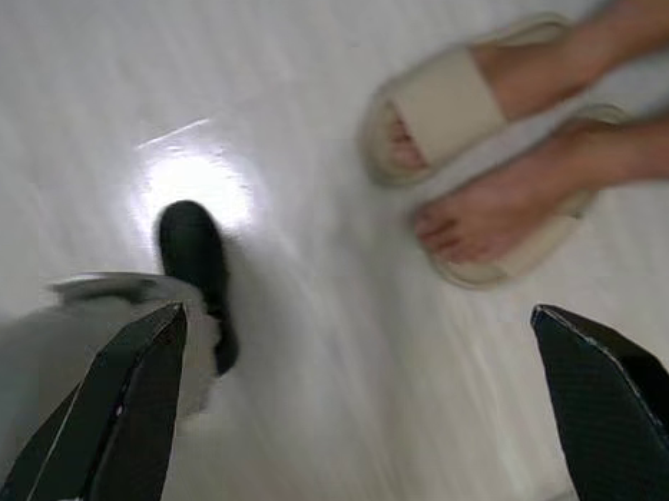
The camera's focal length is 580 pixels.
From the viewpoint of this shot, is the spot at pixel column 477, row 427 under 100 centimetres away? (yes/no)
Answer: Yes
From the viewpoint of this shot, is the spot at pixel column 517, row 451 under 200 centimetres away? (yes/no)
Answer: Yes
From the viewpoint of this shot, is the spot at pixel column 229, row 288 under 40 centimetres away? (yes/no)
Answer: No
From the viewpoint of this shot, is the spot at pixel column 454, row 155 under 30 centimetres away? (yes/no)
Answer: No
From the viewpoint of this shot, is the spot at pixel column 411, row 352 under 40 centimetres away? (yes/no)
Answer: No
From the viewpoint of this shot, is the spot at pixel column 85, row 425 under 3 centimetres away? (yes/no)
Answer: No
